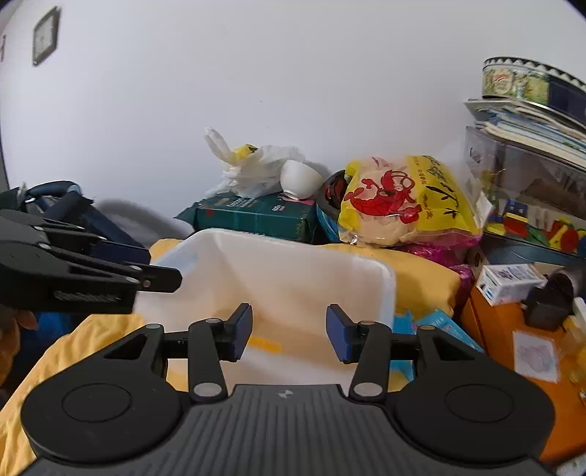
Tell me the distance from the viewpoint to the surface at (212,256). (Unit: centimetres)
The distance between the lens and the surface at (212,256) is 38.8cm.
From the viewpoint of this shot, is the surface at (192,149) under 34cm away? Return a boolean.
False
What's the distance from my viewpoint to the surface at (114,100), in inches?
In this image, the depth of the surface at (114,100) is roughly 27.7in.
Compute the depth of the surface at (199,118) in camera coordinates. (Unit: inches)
The depth of the surface at (199,118) is 26.9in.
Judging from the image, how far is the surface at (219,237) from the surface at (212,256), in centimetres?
From the surface at (219,237) to the surface at (212,256) it is 3.1cm.
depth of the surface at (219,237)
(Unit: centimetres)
Along the camera's viewing axis, the surface at (219,237) is 38.4cm out.
